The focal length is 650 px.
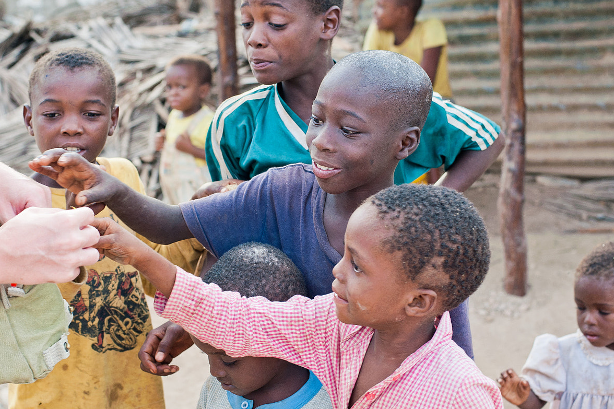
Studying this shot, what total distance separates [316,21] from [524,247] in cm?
317

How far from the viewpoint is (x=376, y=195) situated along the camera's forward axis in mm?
1459

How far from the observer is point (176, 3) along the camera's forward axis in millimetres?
8650

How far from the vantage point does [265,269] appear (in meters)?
1.63

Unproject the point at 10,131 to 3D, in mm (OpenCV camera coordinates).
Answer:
(-3112, -762, 6750)

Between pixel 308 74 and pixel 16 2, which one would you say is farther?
pixel 16 2

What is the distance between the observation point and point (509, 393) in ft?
7.56

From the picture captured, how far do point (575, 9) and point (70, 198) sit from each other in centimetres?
566

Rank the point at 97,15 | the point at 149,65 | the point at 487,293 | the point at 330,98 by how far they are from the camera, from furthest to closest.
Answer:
the point at 97,15, the point at 149,65, the point at 487,293, the point at 330,98

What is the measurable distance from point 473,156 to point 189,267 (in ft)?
3.35

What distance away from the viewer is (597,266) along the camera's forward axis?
96.1 inches

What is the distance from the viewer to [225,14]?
4.87 metres

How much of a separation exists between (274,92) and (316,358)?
94 centimetres

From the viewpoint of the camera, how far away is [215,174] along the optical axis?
2.27 meters

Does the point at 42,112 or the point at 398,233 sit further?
the point at 42,112

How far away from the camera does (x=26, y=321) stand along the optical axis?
4.45ft

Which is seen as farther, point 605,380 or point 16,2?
point 16,2

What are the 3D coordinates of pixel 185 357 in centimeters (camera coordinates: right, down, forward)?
(-84, 106, 446)

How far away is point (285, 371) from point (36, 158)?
0.81m

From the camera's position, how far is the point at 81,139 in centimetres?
199

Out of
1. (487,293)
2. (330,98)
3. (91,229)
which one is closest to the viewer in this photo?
(91,229)

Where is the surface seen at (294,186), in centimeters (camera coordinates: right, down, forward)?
(-4, -5, 178)

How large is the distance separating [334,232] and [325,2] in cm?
86
